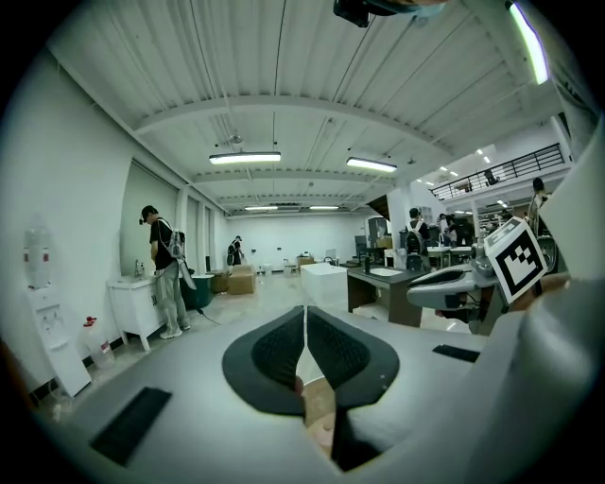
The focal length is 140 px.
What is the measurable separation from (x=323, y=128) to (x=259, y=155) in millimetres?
1136

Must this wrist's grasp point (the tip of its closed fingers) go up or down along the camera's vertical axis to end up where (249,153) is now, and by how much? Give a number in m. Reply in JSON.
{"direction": "up", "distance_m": 1.435}

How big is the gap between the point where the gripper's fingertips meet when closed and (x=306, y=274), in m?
3.315

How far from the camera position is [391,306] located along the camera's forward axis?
1.084 metres

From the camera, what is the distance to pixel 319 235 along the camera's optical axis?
18.419 ft

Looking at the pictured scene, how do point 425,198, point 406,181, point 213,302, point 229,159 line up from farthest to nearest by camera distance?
1. point 425,198
2. point 406,181
3. point 213,302
4. point 229,159

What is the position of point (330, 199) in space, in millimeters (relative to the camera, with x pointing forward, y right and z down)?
(5126, 951, -1430)

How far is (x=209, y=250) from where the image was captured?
444.1 cm

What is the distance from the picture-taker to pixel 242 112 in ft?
4.908

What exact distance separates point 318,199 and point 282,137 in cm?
310.4

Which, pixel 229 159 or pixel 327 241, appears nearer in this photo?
pixel 229 159

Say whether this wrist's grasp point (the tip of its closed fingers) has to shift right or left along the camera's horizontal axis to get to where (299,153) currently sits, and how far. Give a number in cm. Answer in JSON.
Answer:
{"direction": "left", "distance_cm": 11.8}

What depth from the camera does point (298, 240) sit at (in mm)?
5512

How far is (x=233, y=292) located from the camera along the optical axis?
3363 millimetres

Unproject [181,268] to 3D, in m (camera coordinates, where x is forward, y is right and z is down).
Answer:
(1.548, -1.641, 0.408)

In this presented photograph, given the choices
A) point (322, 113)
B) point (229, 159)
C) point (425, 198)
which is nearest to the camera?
point (322, 113)

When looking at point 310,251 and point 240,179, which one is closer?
point 240,179

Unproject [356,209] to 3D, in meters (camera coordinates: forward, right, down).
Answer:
(5.733, 2.191, -1.227)

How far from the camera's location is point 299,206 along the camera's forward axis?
5.250m

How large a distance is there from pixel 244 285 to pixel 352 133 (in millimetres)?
4076

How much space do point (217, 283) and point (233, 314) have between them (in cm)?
158.2

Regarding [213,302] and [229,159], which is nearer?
[229,159]

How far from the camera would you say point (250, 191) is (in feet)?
14.275

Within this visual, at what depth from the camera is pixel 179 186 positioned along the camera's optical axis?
100.91 inches

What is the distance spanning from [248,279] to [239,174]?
2613 mm

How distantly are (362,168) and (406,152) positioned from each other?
45.00 inches

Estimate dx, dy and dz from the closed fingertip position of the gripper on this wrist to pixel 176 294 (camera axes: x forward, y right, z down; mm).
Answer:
(1441, -1832, 744)
